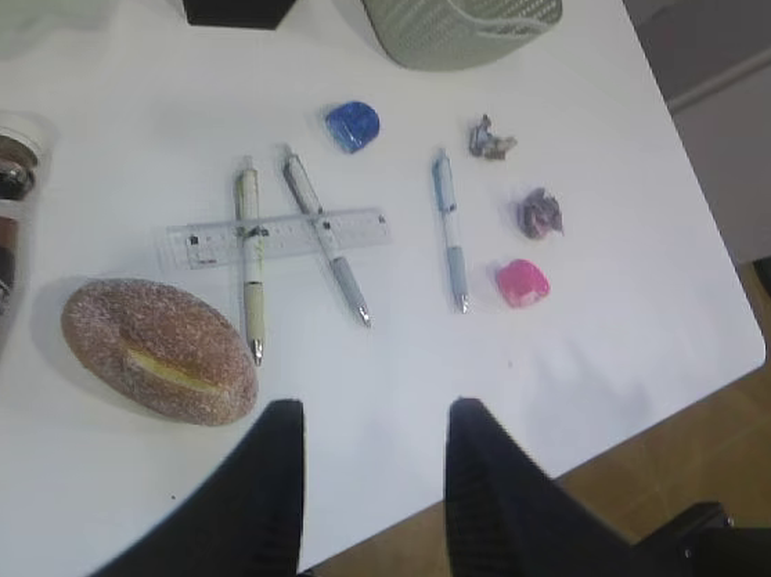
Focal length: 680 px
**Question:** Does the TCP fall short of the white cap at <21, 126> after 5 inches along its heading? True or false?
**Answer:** True

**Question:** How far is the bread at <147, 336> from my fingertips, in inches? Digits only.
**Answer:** 10.1

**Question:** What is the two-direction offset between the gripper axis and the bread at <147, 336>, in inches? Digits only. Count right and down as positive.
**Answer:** -4.6, 3.4

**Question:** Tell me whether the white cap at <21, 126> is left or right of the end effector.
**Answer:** left

